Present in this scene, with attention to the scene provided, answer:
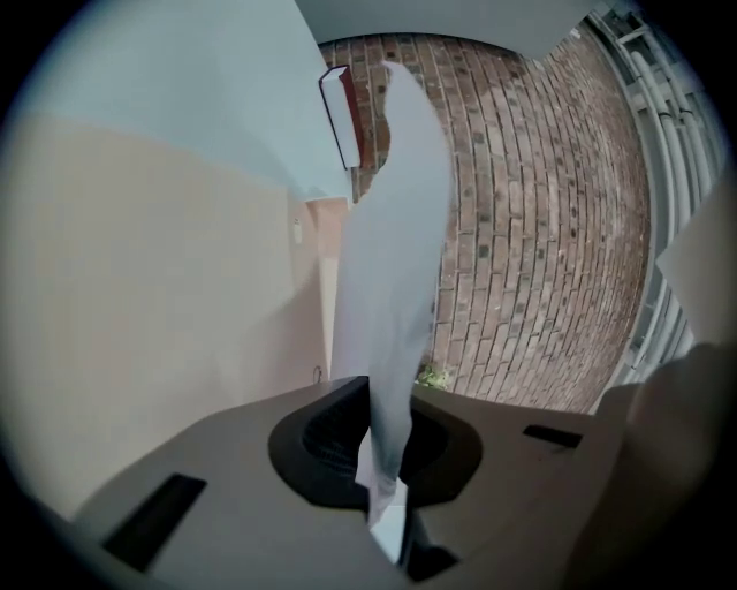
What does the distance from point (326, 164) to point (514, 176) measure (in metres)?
0.653

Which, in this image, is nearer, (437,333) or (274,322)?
(274,322)

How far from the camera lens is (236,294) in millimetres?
127

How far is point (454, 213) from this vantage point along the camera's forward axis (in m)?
0.527

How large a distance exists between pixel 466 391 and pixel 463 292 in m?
0.526

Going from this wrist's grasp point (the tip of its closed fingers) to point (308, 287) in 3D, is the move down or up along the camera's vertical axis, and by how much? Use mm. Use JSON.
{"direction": "up", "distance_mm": 62}

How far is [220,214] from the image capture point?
10.6cm

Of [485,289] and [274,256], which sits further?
[485,289]

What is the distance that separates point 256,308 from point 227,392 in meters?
0.079

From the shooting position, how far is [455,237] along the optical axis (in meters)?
0.549

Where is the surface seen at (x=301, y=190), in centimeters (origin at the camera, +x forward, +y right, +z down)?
(22.0, -9.6, -14.7)

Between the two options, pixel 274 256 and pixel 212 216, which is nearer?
pixel 212 216

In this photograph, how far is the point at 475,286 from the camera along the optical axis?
58.7 cm

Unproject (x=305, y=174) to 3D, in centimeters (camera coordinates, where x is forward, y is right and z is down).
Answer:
(22.8, -9.5, -18.2)

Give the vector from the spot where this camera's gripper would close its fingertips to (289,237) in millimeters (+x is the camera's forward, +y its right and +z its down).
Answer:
(90, -105, -122)

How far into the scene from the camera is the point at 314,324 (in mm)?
268

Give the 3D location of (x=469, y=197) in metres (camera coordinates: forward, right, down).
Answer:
(0.504, 0.344, -0.327)

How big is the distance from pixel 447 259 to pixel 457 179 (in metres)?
0.283

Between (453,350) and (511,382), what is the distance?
44.2 centimetres

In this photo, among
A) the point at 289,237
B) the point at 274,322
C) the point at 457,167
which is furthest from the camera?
the point at 457,167

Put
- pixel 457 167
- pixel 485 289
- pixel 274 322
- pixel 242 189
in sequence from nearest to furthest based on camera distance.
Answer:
pixel 242 189 < pixel 274 322 < pixel 457 167 < pixel 485 289

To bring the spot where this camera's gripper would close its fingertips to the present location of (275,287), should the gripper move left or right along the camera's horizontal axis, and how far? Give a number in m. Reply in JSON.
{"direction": "left", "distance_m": 0.109}

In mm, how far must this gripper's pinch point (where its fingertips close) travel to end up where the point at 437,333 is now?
618

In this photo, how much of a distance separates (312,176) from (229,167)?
0.172 metres

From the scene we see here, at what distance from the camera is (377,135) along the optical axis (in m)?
0.479

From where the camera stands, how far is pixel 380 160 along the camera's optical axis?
505 mm

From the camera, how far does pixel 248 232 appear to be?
0.450ft
